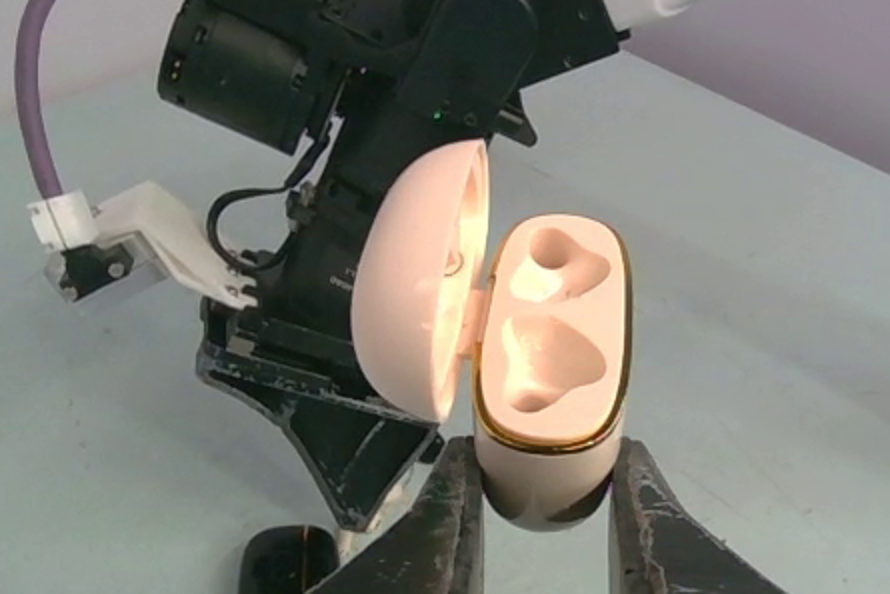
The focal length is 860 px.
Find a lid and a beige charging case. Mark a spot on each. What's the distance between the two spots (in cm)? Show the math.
Lid: at (421, 259), depth ~ 11.6 cm
Beige charging case: at (539, 329), depth ~ 13.0 cm
Difference in the image plane ~ 1.8 cm
Depth difference = 13.0 - 11.6 = 1.4 cm
Straight-line distance = sqrt(difference in the image plane**2 + depth difference**2) = sqrt(1.8**2 + 1.4**2) = 2.3 cm
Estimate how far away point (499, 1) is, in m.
0.273
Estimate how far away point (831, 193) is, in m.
0.741
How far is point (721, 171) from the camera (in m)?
0.737
